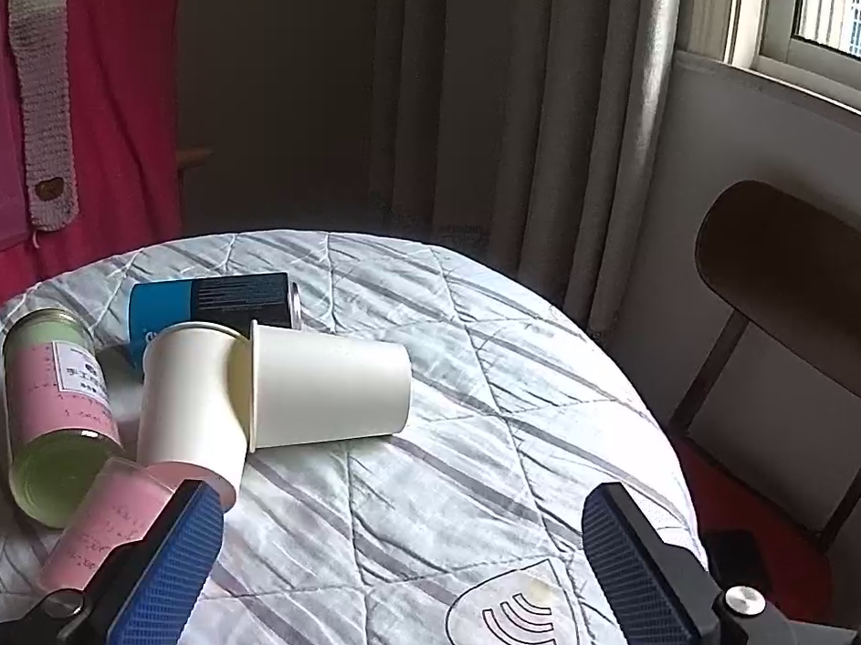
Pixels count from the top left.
Query: Would shifting the pink cup at x=123, y=503 a little to the right in the picture bring it closer to the white paper cup at x=320, y=388 there?
Result: yes
Query: Moving leftward in the image from the white paper cup at x=320, y=388, is the gripper heading toward or away from the pink cup at x=123, y=503?
Result: toward
